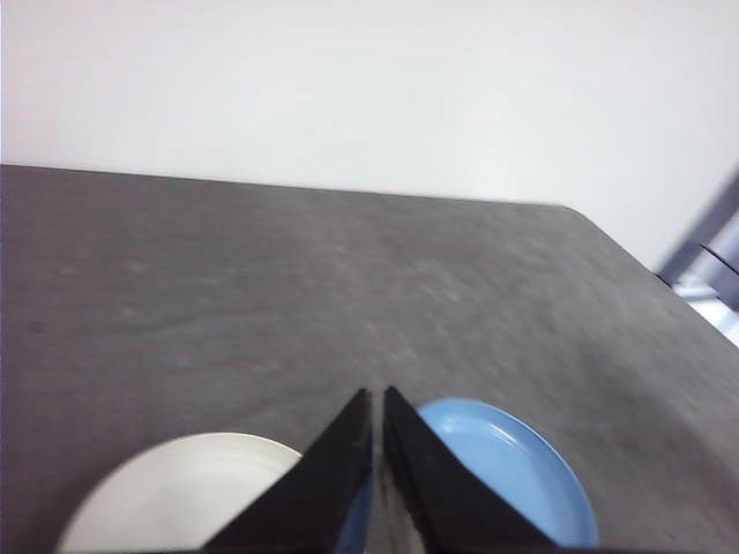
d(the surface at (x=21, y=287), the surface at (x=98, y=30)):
29.4 cm
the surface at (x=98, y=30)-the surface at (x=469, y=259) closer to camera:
The surface at (x=98, y=30)
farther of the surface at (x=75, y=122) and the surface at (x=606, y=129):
The surface at (x=606, y=129)
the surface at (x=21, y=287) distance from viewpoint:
50.0 cm
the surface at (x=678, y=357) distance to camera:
84.2 cm
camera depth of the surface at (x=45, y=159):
64.6 cm
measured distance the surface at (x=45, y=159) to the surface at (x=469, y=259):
60.5 cm
